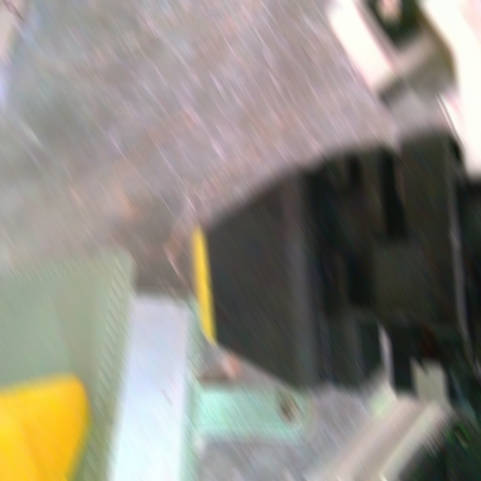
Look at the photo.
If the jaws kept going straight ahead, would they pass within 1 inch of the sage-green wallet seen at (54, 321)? Nope.
